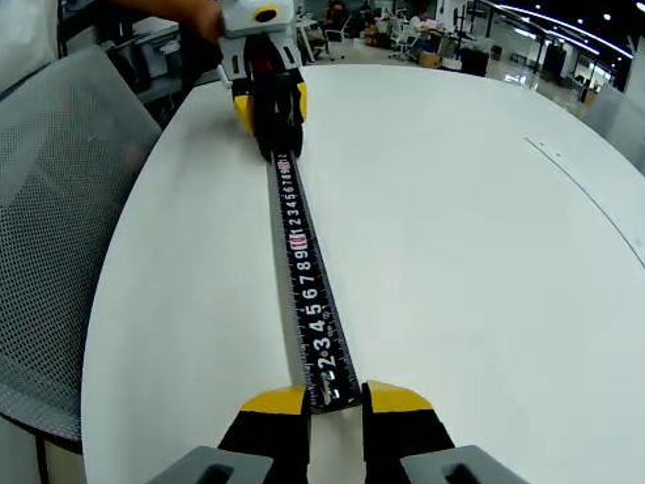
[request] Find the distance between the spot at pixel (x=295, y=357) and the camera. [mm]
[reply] 143 millimetres
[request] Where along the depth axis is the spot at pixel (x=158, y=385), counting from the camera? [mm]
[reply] 127 millimetres
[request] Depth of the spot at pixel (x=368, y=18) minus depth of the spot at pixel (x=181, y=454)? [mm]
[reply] 4089 millimetres
